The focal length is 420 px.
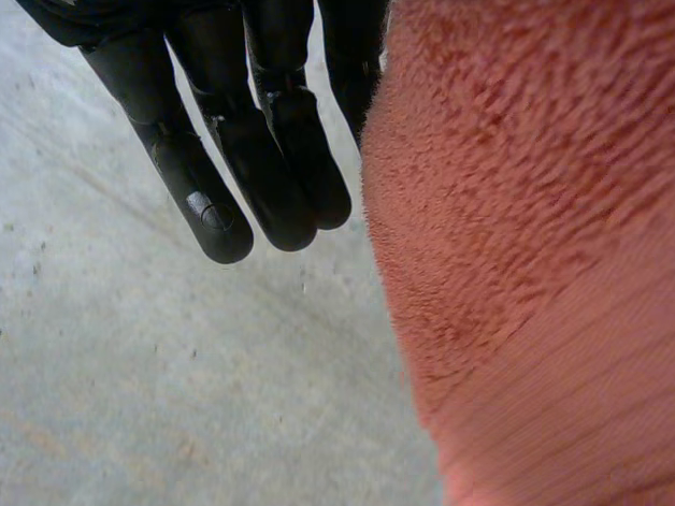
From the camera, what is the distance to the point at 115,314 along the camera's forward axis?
0.662m

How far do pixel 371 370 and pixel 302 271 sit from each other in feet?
0.666

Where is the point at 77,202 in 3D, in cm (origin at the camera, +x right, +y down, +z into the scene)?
(-43.8, -8.5, 70.6)

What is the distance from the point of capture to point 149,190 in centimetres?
73.3

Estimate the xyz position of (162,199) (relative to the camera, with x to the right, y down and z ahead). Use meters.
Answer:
(-0.303, -0.093, 0.731)

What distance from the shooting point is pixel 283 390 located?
2.188 ft

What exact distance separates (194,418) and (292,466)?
6.57 inches

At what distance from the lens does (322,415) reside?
2.180ft

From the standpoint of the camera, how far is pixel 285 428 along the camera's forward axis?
25.58 inches

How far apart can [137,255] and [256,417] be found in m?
0.328

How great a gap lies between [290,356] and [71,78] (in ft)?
2.136

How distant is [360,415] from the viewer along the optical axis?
673 millimetres

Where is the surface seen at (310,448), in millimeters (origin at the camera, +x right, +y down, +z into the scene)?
(-42, 302, 646)

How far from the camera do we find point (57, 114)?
2.459 feet

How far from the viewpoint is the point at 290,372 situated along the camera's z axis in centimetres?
67.7

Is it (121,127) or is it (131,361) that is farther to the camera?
(121,127)

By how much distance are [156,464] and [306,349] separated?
27.4 cm

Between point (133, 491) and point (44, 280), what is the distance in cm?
34.9

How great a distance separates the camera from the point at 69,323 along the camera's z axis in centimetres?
64.7

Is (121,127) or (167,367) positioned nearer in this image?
(167,367)
